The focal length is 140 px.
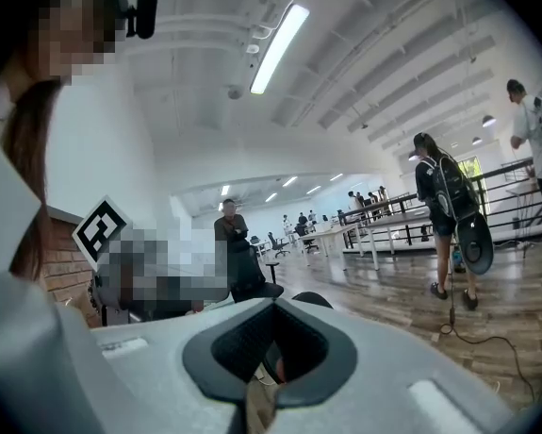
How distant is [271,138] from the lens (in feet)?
9.587

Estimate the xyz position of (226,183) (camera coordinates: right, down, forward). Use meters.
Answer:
(-0.773, -0.589, 2.416)

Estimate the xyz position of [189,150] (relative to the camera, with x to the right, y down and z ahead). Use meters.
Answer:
(-1.381, -1.150, 2.159)

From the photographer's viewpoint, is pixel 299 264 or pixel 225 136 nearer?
pixel 225 136

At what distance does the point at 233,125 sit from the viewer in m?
2.583

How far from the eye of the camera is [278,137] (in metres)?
3.001

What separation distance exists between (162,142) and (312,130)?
3497 mm

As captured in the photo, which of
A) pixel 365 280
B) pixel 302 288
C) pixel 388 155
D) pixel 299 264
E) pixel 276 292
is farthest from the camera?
pixel 388 155

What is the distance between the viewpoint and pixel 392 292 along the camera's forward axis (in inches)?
47.43

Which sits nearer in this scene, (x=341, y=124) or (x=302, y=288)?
(x=302, y=288)

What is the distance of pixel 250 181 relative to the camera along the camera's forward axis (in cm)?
266.4

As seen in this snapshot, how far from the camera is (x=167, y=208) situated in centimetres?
181.6

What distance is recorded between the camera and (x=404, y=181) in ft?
14.580

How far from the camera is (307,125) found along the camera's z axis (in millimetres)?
3458

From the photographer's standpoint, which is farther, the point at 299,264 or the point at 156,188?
the point at 299,264

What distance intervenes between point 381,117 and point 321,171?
311.2 centimetres

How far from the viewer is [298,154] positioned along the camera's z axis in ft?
10.279

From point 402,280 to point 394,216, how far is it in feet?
3.548

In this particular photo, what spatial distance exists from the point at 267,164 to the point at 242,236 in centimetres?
157.7

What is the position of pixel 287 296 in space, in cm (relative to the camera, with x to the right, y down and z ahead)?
(25.4, 128.3, 207.6)

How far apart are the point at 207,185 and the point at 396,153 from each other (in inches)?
271.81

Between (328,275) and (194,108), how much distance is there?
3.716 metres

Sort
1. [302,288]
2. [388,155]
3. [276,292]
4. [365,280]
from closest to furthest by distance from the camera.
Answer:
[276,292] < [365,280] < [302,288] < [388,155]
